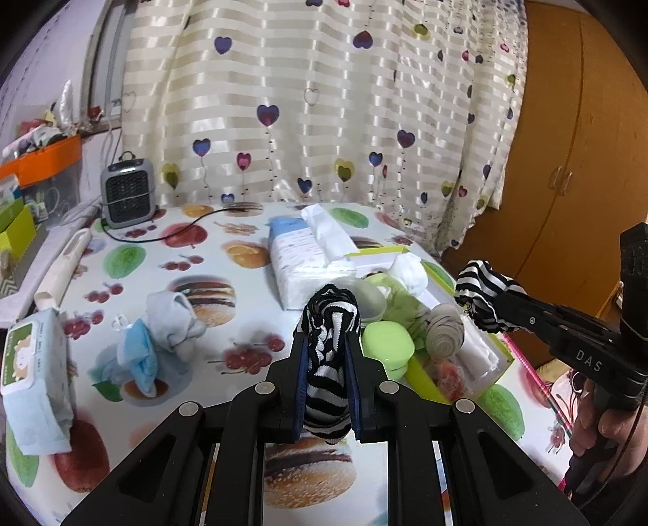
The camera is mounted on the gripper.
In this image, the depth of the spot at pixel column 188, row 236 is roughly 0.408 m.
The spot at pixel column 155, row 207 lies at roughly 0.429 m from the camera.
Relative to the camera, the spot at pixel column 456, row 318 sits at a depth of 0.259 m.
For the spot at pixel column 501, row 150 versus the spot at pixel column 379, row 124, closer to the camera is the spot at pixel column 379, row 124.
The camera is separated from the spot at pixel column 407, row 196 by 0.876 m.
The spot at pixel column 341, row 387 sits 0.100 m from the camera.
